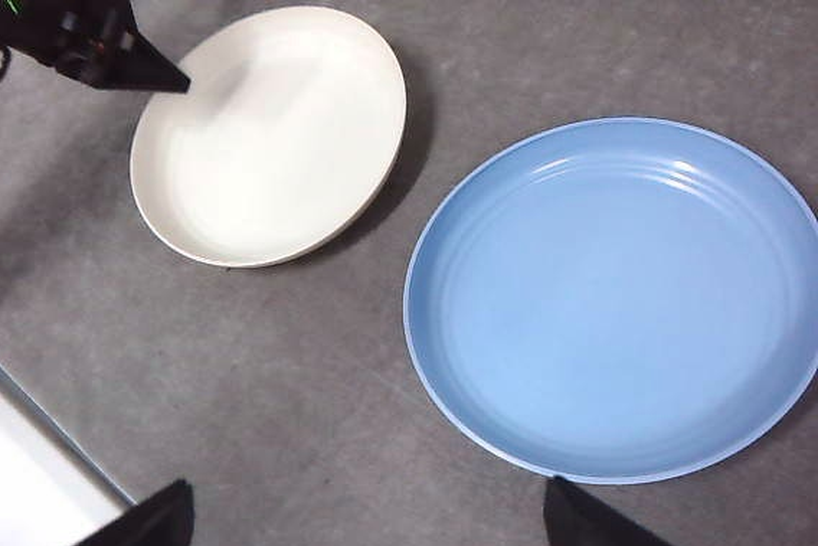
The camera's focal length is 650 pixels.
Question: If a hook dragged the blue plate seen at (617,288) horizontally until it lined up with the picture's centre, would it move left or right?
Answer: Left

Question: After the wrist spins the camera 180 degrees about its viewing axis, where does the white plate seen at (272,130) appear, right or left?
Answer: Right

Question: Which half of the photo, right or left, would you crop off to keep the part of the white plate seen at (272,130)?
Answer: Right

